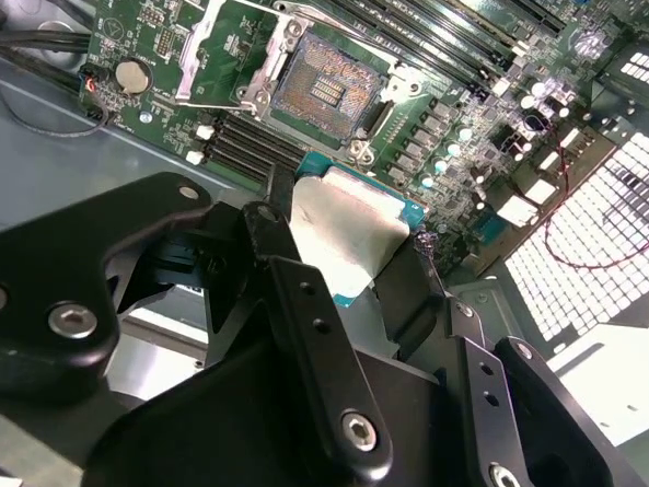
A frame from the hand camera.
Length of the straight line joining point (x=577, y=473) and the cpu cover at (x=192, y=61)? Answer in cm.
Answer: 22.3 centimeters
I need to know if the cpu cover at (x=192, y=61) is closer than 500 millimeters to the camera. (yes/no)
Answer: yes
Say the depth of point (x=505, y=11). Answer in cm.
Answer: 25.0 centimeters
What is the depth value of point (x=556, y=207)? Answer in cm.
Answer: 28.6 centimeters
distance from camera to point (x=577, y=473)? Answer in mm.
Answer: 88 millimeters
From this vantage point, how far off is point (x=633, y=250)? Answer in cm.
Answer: 22.6 centimeters
